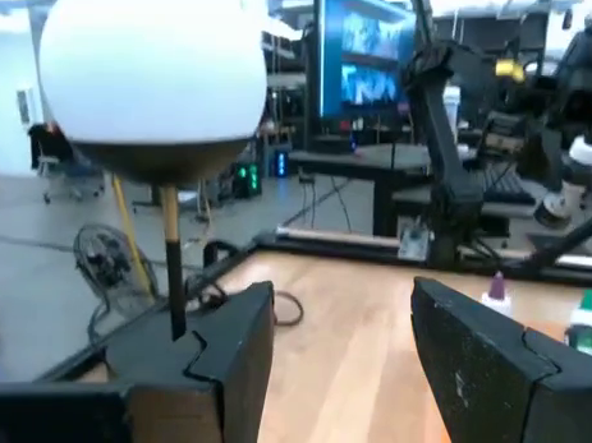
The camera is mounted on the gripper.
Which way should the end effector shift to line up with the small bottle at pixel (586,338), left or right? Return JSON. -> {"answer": "right"}
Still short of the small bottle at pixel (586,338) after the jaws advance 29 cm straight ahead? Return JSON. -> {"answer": false}
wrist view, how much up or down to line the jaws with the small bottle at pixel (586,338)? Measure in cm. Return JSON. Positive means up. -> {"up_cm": -18}
